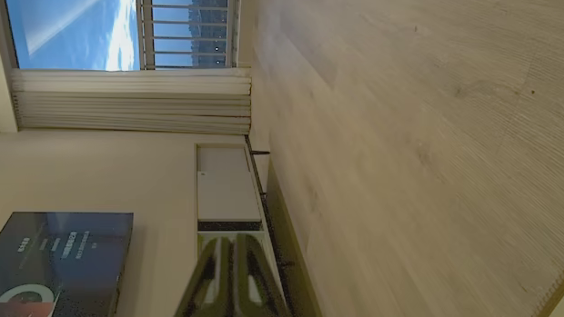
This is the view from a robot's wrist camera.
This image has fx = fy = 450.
Q: How far off is the point at [420, 242] from whoever took this picture?
Options: 57 cm | 107 cm
A: 107 cm
Q: Depth estimate for the low cabinet near [225, 185], please.
Options: 1017 cm | 250 cm | 637 cm | 399 cm
A: 250 cm
Q: What depth does the camera see the point at [329, 64] at?
Options: 179 cm | 93 cm | 48 cm
A: 179 cm
Q: Estimate the distance between the camera and the point at [68, 147].
Options: 359 cm | 210 cm
A: 359 cm
